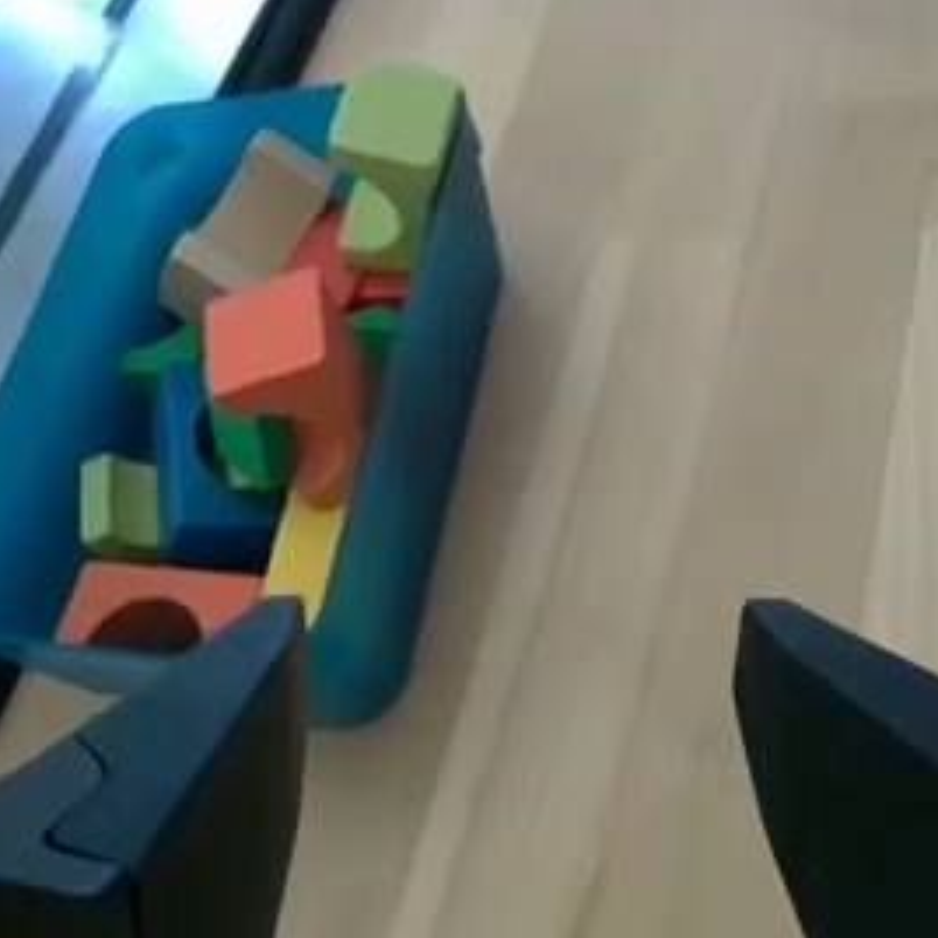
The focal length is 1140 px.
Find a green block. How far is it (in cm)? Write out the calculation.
Location: (120, 519)
Endpoints: (120, 460), (120, 558)
Size in the image = 558 - 460 = 98 px
Actual size ~ 3.0 cm
Depth = focal length * actual size / size in the image = 1140 * 3.0 / 98 = 34.9 cm
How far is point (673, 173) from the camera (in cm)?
36.6
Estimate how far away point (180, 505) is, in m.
0.324
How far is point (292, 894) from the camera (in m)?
0.292
